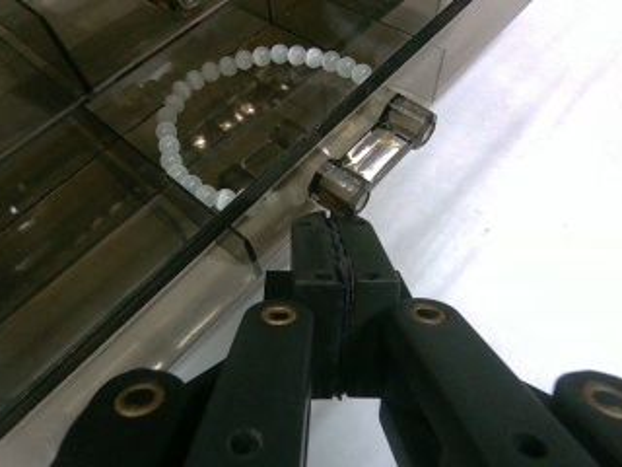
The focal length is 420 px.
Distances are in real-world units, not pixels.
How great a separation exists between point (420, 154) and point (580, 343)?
0.266ft

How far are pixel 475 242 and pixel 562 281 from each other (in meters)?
0.028

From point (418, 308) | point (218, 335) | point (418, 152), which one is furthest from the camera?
point (418, 152)

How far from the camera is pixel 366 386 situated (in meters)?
0.077

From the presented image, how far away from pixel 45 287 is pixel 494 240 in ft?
0.488

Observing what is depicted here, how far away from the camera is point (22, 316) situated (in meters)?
0.124

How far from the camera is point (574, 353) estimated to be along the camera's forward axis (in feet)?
0.415

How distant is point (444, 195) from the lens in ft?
0.507

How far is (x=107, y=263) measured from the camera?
0.135 m

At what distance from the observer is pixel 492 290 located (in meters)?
0.137

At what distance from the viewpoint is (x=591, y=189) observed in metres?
0.152

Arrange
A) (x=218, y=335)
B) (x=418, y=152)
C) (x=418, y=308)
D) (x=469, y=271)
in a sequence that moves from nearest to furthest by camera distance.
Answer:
(x=418, y=308) < (x=218, y=335) < (x=469, y=271) < (x=418, y=152)

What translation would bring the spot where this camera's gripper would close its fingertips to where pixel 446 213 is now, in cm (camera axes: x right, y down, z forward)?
(4.4, -1.5, 3.7)

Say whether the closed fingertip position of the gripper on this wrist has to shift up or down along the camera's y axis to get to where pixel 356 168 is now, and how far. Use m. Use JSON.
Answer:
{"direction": "up", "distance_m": 0.022}

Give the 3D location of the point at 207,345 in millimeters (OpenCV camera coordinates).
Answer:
(-29, 31, 115)

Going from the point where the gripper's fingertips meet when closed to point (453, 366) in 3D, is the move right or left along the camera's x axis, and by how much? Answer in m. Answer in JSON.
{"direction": "right", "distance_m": 0.017}

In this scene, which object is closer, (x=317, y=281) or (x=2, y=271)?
(x=317, y=281)

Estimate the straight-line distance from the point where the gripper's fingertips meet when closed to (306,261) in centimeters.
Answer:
3.4

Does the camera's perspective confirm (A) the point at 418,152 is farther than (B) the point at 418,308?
Yes

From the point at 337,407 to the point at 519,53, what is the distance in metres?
0.165

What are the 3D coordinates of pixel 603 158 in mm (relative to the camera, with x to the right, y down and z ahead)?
(106, -27, 158)

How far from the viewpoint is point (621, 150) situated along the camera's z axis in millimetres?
159

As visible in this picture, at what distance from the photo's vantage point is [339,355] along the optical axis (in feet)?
0.248

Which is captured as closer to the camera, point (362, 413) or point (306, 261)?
point (306, 261)

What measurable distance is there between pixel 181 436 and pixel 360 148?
6.9 centimetres

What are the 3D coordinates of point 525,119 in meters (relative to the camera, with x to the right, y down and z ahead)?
(0.084, -0.044, 0.169)
